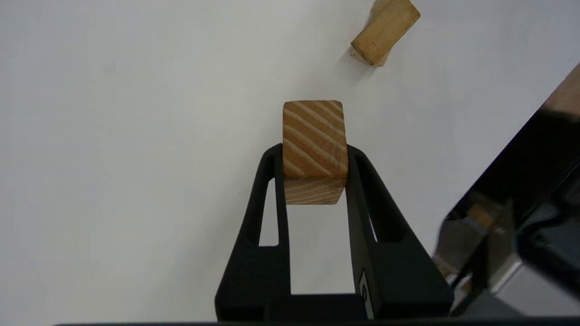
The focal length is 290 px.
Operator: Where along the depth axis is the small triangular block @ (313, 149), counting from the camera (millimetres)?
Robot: Close to 110 mm.
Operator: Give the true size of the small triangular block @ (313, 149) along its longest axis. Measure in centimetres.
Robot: Best guess, 4.5 cm.
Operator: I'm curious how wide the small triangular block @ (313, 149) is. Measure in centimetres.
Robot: It's about 2.4 cm across.
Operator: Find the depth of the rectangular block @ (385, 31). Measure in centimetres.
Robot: About 27.3 cm.
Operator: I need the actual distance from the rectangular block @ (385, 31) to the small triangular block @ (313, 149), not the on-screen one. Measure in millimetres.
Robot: I'd say 218 mm.
